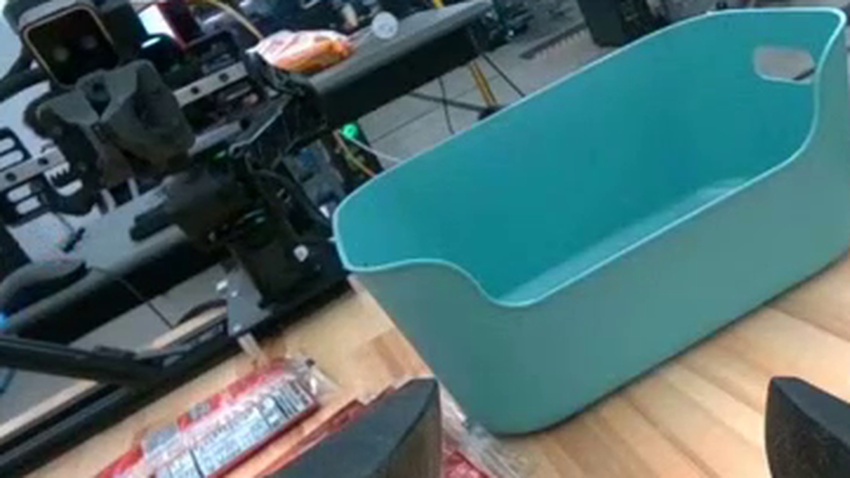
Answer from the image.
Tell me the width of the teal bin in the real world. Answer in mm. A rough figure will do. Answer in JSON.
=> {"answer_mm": 242}
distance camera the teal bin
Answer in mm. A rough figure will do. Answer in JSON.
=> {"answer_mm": 530}
